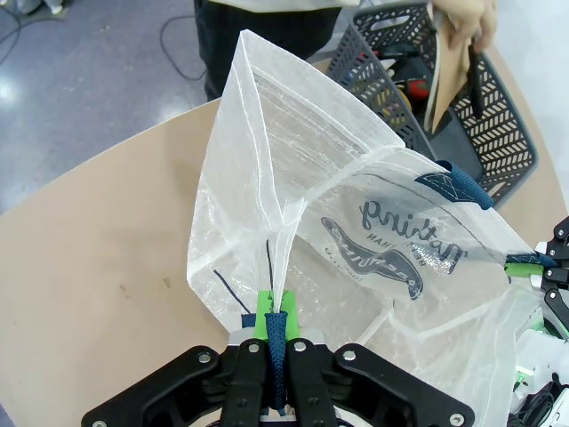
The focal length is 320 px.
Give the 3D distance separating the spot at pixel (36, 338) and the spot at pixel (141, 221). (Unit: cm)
23.4 centimeters
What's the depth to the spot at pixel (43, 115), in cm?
114.8 centimeters
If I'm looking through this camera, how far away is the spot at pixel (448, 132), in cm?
47.2 centimeters
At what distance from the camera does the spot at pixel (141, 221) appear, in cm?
37.7 centimeters
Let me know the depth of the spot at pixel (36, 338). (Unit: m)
0.325 meters
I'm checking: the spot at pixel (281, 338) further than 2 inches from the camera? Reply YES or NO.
YES
